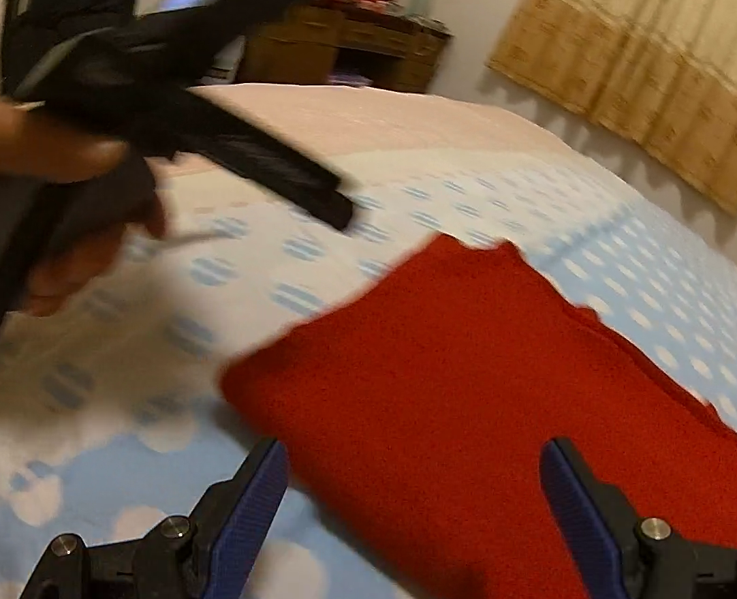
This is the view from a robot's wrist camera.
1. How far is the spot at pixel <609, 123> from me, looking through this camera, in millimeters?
1568 mm
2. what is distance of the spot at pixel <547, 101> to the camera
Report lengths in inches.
71.1 in
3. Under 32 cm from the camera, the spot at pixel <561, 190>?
No
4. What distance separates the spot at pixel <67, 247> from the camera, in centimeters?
13.1 cm
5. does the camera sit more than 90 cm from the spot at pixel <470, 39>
Yes
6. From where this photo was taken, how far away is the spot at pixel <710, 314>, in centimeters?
44.5 cm
